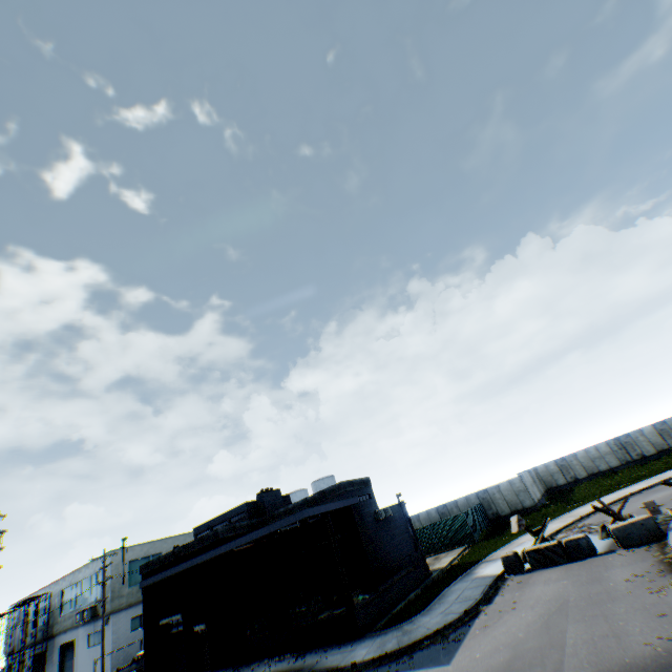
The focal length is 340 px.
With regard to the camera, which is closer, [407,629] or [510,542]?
[407,629]

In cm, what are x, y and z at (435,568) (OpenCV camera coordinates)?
(730, 1711, 2472)

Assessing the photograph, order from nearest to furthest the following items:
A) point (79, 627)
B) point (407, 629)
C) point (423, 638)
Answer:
point (423, 638) < point (407, 629) < point (79, 627)

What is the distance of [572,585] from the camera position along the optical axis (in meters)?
13.2

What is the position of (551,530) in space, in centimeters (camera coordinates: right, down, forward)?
(1452, 1311, 2261)

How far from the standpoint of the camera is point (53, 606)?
1463 inches

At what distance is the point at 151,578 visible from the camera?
2311cm

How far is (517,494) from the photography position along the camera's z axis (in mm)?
33938

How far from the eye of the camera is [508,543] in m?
23.8

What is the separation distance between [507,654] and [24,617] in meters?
48.1

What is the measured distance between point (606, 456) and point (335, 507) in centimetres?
3848

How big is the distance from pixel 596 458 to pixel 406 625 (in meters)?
38.0

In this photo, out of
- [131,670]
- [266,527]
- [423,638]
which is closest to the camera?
[423,638]

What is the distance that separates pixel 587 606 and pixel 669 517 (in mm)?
10313

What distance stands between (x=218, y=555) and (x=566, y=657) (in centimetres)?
1984

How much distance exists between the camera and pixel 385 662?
41.7 feet

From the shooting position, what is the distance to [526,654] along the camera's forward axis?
9680mm

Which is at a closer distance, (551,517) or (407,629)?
(407,629)

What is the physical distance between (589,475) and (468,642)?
3914 centimetres

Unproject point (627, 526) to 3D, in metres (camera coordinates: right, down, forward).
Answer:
(13.17, 8.61, 15.19)

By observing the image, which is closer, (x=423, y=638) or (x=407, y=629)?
(x=423, y=638)

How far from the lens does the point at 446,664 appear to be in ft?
35.6

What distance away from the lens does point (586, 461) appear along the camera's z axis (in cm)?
4097
